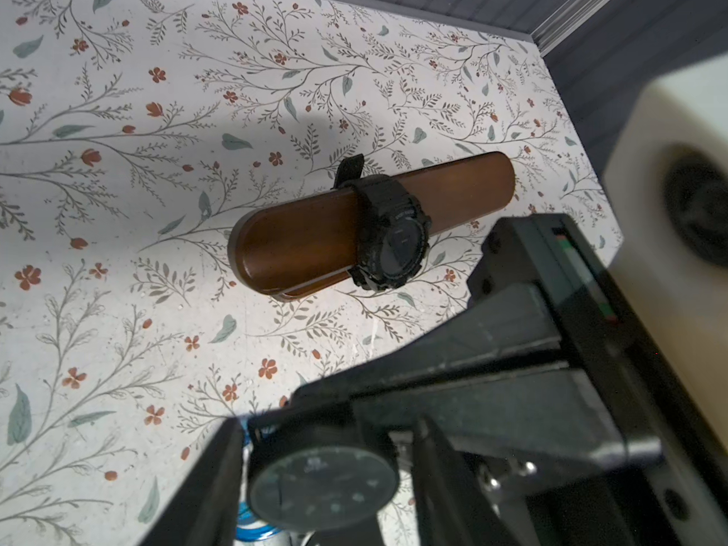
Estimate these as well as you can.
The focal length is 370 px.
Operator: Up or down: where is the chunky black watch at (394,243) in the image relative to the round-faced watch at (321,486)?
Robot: up
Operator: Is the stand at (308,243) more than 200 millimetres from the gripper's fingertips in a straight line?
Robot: no
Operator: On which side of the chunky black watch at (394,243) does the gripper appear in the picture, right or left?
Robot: left
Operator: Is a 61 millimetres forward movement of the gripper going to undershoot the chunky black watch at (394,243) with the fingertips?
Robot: yes
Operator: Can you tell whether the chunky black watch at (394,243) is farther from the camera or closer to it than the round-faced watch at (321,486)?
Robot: farther
